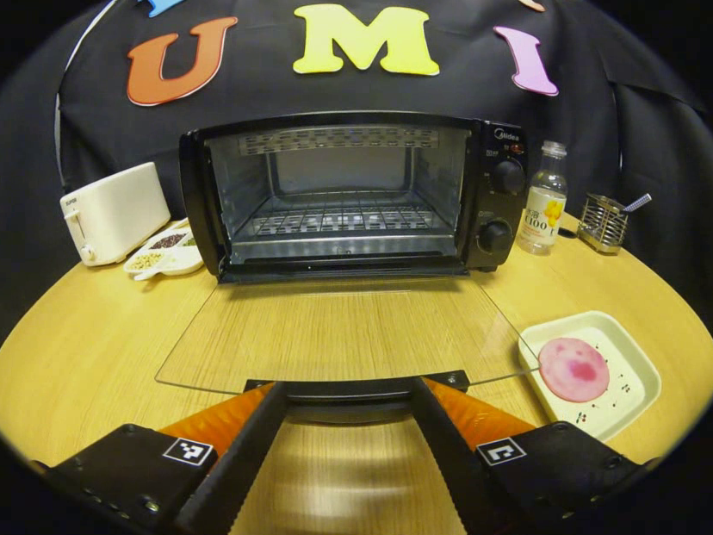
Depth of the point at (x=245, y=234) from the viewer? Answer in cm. 29.2
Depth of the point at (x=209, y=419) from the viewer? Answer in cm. 9.0
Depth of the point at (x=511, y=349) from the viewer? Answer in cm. 20.1
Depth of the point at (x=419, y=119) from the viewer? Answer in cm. 19.7
